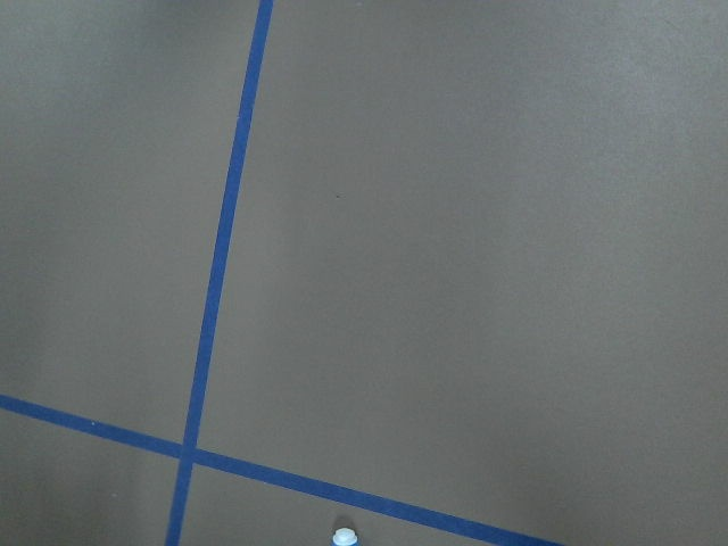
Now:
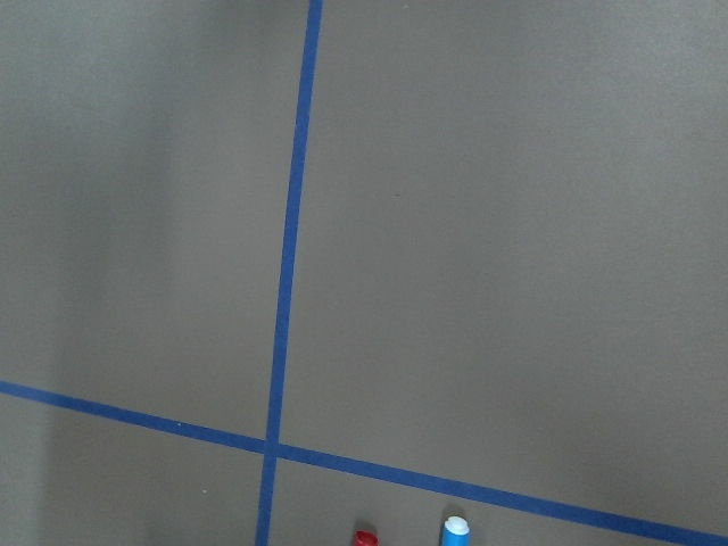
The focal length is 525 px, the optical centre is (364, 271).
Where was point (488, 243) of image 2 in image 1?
[424, 252]
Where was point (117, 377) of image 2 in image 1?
[31, 369]
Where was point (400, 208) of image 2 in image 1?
[339, 210]
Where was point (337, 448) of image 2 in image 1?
[256, 456]
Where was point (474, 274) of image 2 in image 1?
[409, 283]
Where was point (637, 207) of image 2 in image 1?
[573, 225]
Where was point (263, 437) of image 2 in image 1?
[180, 441]
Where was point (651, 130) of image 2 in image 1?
[591, 148]
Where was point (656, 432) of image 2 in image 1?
[580, 455]
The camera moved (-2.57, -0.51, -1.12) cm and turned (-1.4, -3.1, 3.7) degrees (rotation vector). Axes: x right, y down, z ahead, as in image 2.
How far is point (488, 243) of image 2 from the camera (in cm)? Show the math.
In image 1: (424, 252)
Lens distortion: small
With the camera's turn undone = (424, 252) rotated by (1.4, 3.1, -3.7) degrees = (451, 234)
Disparity in x = 451 - 488 = -37 px
Pixels from centre = 451 - 364 = 87 px
Depth = (focal length * move right - pixels from centre * move ahead) / disparity = (525 * (-2.57) - 87 * (-1.12)) / (-37) = (-1349.25 - (-97.44)) / (-37) = -1251.81 / (-37) = 33.8 cm
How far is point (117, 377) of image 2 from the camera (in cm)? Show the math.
In image 1: (31, 369)
Lens distortion: small
With the camera's turn undone = (31, 369) rotated by (1.4, 3.1, -3.7) degrees = (77, 373)
Disparity in x = 77 - 117 = -40 px
Pixels from centre = 77 - 364 = -287 px
Depth = (focal length * move right - pixels from centre * move ahead) / disparity = (525 * (-2.57) - (-287) * (-1.12)) / (-40) = (-1349.25 - 321.44) / (-40) = -1670.69 / (-40) = 41.8 cm
